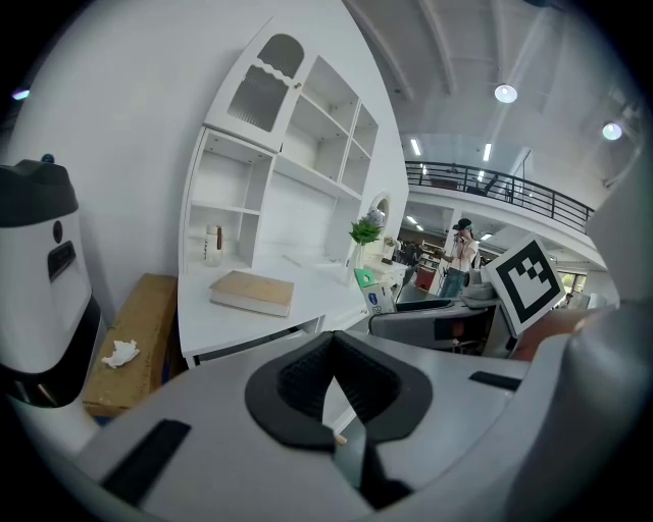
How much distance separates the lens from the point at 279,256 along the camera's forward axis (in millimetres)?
961

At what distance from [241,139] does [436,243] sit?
585.3cm

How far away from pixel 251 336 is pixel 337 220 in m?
1.05

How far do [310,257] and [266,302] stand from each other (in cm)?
74.4

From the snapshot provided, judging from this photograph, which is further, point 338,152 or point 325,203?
point 325,203

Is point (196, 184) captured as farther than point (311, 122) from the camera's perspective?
No

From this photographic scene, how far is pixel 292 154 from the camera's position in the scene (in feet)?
2.62

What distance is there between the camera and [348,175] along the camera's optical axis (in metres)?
1.09

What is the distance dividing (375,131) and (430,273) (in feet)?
14.86

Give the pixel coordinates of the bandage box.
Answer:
[375,291]

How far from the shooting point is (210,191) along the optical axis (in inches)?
22.51

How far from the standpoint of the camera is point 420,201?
4172 mm

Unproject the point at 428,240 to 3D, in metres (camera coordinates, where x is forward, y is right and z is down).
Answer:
(4.833, 3.449, -0.695)

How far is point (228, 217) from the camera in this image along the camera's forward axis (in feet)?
2.21

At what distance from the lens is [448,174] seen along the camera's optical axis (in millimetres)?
3708

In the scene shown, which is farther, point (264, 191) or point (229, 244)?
point (229, 244)

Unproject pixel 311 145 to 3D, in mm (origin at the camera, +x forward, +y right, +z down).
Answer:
(862, -115, -747)

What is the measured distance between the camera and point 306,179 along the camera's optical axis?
0.85 metres
